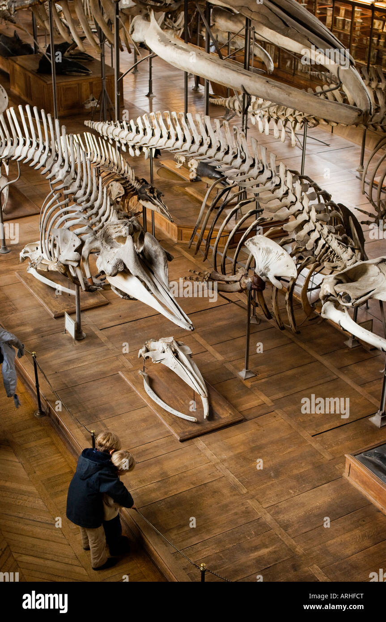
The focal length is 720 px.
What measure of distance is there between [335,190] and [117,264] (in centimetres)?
616

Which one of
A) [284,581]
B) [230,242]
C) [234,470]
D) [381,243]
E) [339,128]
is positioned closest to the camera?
[284,581]

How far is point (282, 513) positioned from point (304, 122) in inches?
223

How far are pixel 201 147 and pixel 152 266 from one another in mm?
1915

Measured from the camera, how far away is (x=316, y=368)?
758 centimetres

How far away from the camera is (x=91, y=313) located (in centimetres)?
864

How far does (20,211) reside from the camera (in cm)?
1098

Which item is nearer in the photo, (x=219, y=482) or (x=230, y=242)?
(x=219, y=482)

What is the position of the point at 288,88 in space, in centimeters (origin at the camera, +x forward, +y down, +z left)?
(714, -221, -95)

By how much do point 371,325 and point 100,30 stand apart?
26.3 feet

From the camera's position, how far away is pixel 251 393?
7250 millimetres

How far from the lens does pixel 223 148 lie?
7.52m

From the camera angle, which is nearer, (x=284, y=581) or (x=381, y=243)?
(x=284, y=581)

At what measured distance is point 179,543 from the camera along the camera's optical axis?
5.64 metres

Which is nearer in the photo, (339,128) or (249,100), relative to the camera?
(249,100)

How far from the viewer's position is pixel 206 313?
8.59 m

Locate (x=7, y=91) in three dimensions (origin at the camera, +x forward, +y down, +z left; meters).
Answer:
(16.56, -5.06, 4.28)

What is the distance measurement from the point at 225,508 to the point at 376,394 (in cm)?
217

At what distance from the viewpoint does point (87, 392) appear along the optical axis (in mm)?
7258

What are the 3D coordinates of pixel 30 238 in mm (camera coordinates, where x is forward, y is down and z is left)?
(10281, -1039, 2328)

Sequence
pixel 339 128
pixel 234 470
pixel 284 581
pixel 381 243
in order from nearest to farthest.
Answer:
pixel 284 581 → pixel 234 470 → pixel 381 243 → pixel 339 128

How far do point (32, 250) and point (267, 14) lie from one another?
13.4 feet

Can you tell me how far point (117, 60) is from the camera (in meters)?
8.94
